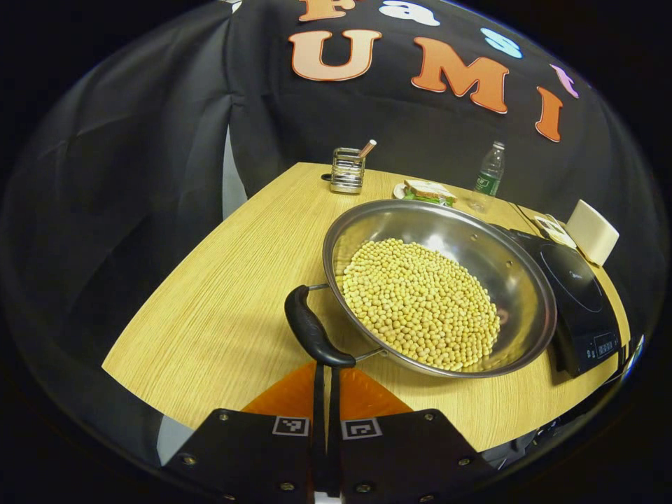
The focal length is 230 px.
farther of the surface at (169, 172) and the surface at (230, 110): surface at (230, 110)
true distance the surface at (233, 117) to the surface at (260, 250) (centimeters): 67
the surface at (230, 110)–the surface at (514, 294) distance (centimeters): 94
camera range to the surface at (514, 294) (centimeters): 22
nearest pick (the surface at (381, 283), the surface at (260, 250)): surface at (381, 283)
